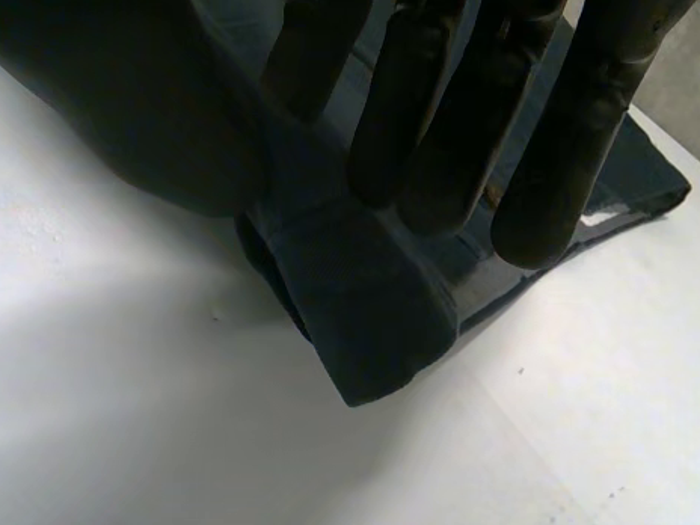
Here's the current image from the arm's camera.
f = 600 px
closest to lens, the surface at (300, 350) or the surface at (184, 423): the surface at (184, 423)
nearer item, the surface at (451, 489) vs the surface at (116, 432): the surface at (116, 432)
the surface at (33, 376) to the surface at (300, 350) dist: 0.07 m
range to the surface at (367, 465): 0.17 m
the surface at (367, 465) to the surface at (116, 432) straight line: 0.07 m
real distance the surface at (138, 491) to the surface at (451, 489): 0.09 m
